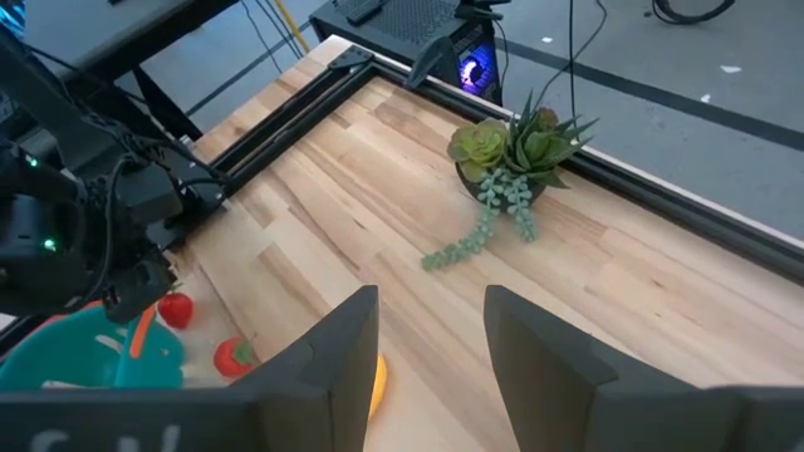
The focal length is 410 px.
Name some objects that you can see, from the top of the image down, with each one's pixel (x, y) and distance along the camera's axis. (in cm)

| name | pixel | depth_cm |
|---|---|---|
| potted succulent plant | [505, 167] | 39.4 |
| red tomato | [235, 357] | 41.6 |

